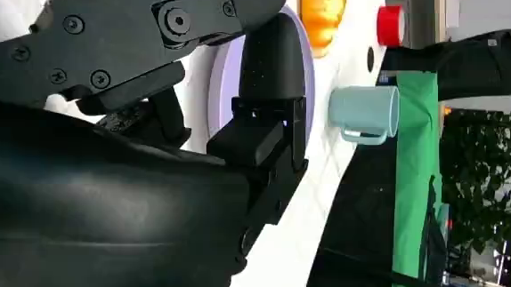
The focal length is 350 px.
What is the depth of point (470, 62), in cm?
135.1
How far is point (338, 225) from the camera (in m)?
0.940
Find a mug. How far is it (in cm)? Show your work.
Position in the image: (367, 112)
Edge pixels: (328, 115), (399, 115)
Size in pixels = 399 - 328 = 71 px
Real size: about 11.0 cm
Distance = focal length * real size / size in pixels = 350 * 11.0 / 71 = 54.2 cm
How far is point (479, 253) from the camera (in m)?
4.145
